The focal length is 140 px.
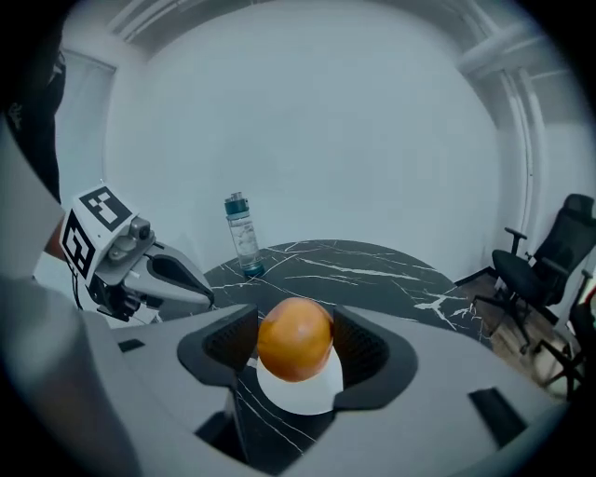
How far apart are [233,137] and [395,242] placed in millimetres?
1113

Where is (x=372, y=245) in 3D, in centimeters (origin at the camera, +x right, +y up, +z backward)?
(29.2, -3.4, -51.3)

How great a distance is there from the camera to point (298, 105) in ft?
1.84

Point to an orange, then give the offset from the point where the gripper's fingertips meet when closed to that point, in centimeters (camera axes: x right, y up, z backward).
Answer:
(294, 338), offset (0.5, -0.8, 3.3)

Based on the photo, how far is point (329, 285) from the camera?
1.113ft

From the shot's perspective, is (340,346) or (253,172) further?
(253,172)

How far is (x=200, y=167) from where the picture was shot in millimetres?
678

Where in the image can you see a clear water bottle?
[243,235]

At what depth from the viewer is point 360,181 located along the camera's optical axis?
2.193 ft

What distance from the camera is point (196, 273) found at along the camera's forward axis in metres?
0.16

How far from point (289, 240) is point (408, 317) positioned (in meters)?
0.64

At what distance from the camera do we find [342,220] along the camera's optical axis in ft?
2.41

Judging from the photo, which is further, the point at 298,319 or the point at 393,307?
the point at 393,307

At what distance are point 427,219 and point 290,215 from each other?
2.868 ft

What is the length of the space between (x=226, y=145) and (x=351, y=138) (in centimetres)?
65.9

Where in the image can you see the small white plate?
(296, 392)

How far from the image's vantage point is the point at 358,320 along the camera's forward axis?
0.07 m

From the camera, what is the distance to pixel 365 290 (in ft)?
0.98

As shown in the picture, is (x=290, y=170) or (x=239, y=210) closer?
(x=239, y=210)

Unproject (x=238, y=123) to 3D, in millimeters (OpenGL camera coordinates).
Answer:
(-314, 606, -599)
